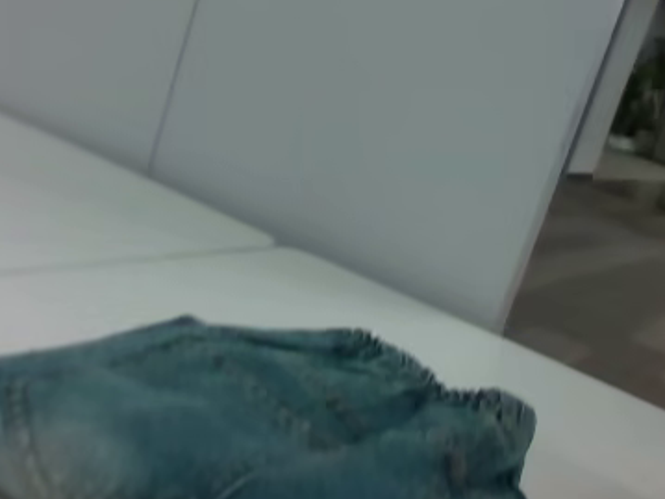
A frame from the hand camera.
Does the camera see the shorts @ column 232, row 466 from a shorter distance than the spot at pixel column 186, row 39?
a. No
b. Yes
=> b
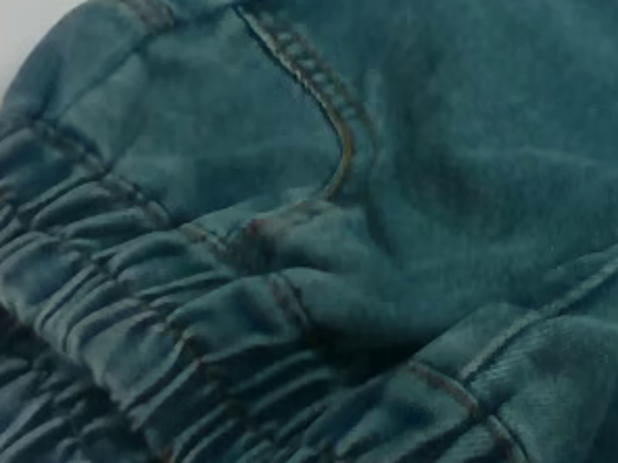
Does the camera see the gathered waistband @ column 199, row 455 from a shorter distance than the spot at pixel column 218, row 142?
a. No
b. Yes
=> b
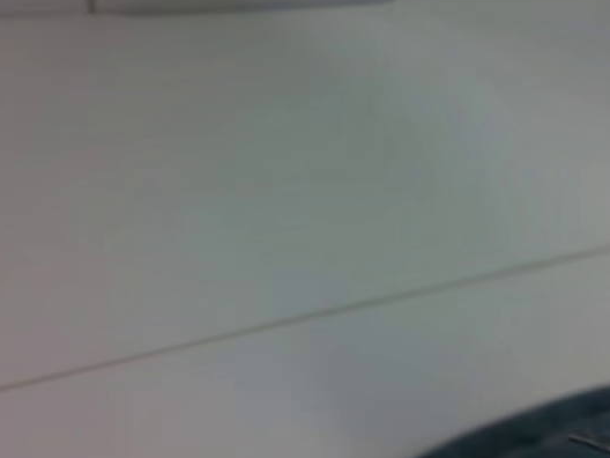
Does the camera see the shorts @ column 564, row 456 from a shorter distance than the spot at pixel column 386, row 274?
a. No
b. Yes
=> b
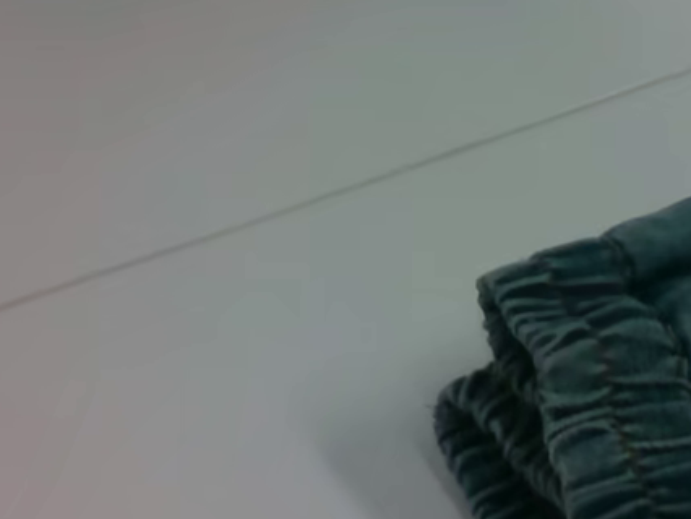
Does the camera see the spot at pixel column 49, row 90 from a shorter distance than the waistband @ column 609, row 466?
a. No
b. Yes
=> a
